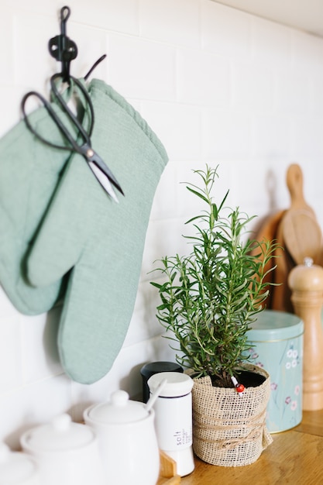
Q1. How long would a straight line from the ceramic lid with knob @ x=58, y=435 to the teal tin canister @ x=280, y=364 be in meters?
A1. approximately 0.43 m

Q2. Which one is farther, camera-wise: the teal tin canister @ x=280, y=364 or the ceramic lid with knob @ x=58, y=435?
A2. the teal tin canister

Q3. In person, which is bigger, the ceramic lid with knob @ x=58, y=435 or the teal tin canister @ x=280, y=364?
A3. the teal tin canister

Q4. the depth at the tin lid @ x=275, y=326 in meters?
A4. approximately 1.48 m

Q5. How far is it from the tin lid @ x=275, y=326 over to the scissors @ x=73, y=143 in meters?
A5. approximately 0.46 m

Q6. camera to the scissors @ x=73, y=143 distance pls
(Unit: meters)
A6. approximately 1.22 m

